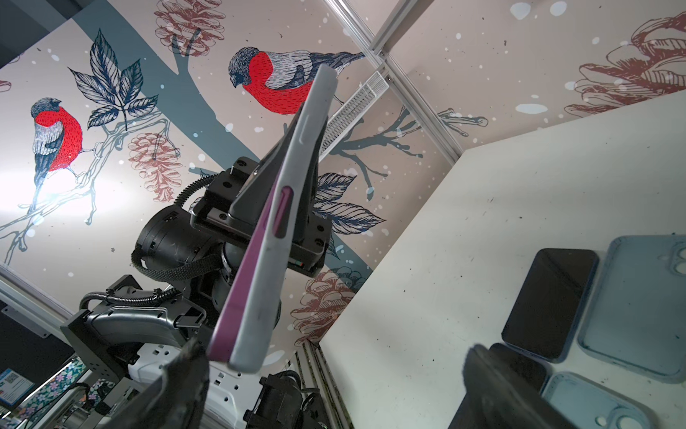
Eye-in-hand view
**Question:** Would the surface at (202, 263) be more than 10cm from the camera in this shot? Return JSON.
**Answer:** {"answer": true}

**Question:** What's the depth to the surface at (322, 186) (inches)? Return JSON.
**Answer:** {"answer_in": 30.2}

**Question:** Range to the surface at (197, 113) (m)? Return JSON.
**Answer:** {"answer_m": 0.665}

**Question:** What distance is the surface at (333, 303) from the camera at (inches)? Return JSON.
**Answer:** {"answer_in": 30.9}

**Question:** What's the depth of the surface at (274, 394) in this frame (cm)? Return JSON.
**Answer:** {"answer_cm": 41.3}

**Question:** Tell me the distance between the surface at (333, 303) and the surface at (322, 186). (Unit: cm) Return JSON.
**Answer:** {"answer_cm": 33.0}

